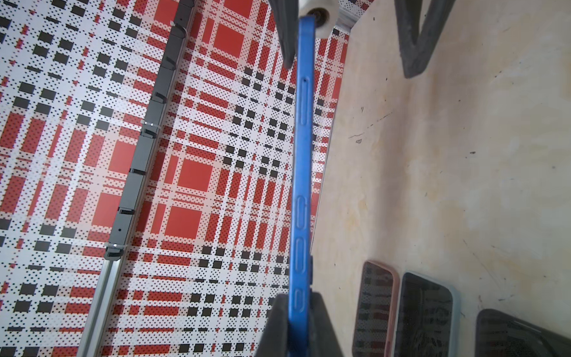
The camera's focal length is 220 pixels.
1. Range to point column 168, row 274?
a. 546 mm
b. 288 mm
a
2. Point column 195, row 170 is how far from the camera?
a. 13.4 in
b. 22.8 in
b
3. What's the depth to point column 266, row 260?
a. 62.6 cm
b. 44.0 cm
a
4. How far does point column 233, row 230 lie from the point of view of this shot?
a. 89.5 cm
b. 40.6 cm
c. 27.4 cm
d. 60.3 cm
d
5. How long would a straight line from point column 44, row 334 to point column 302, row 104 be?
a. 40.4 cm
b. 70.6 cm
b
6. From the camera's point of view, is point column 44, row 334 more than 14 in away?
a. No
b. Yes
b
